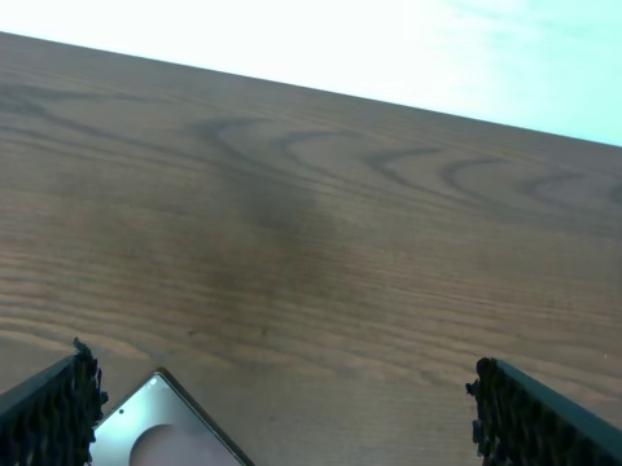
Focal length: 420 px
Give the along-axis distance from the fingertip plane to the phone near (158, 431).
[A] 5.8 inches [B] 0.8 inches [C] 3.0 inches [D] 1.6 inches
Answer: A
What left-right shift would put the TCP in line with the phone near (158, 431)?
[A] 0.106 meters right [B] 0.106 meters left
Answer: B
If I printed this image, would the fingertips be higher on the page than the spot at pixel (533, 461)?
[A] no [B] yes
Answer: B
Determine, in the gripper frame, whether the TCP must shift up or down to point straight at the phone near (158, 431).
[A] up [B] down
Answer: B
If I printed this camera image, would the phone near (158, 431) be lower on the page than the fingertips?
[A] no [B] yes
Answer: B
